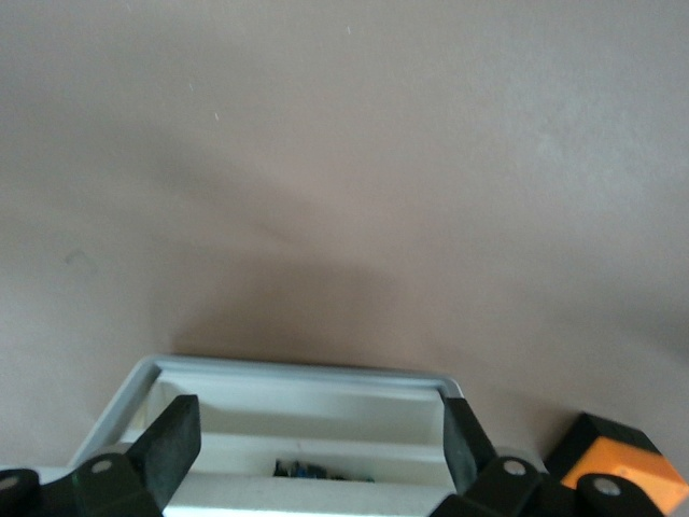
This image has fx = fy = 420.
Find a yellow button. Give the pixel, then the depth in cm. This photo doesn't show any yellow button.
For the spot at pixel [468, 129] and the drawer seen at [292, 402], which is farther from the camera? That would be the drawer seen at [292, 402].
